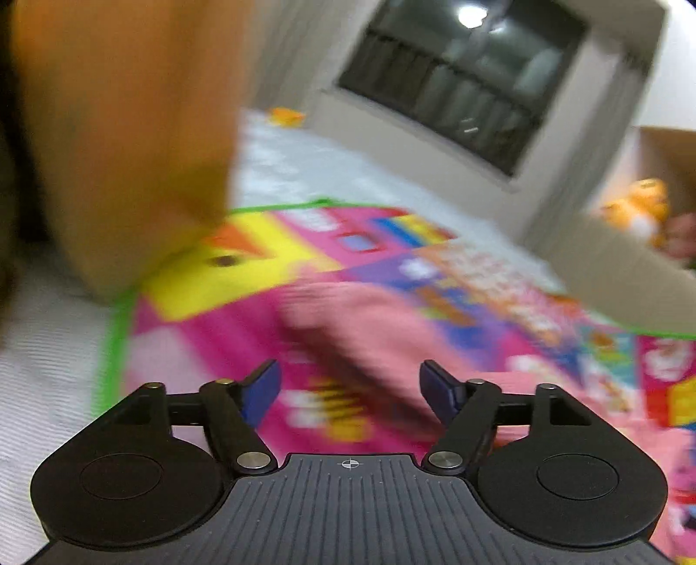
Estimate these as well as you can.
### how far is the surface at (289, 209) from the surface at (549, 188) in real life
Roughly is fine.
The estimated distance from the surface at (289, 209) to the surface at (549, 188) is 204cm.

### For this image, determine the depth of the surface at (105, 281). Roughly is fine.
The camera is separated from the surface at (105, 281) by 16cm.

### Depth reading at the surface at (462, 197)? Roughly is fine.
The surface at (462, 197) is at a depth of 203cm.

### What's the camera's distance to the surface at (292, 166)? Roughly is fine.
Relative to the camera, the surface at (292, 166) sits at a depth of 66cm.

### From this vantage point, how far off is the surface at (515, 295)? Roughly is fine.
The surface at (515, 295) sits 60cm from the camera.

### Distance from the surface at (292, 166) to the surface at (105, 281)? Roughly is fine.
In the real scene, the surface at (105, 281) and the surface at (292, 166) are separated by 56cm, point to point.

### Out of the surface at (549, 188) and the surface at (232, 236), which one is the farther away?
Of the pair the surface at (549, 188) and the surface at (232, 236), the one farther out is the surface at (549, 188).

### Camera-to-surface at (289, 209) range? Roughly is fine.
From the viewpoint of this photo, the surface at (289, 209) is 44cm away.

